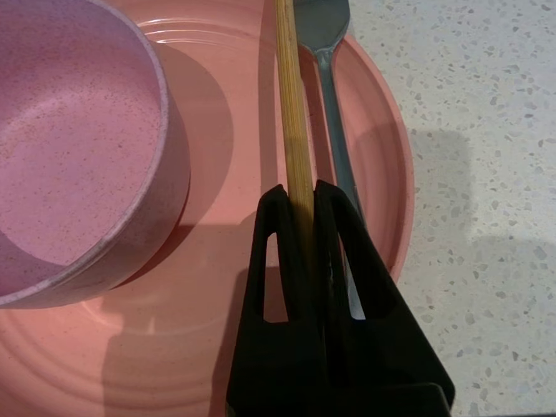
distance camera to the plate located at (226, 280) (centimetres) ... 16.6
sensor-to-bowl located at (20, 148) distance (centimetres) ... 18.1
